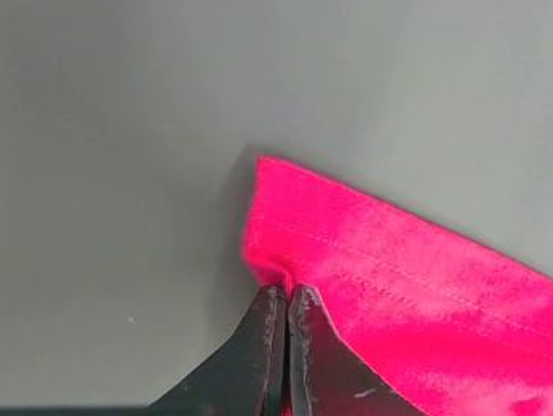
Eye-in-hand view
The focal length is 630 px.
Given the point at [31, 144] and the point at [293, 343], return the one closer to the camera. The point at [293, 343].
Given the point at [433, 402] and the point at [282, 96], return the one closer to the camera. The point at [282, 96].
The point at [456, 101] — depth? 16.0 cm.
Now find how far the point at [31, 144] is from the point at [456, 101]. 10.3 cm.
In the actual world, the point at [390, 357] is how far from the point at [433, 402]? 1.9 cm.
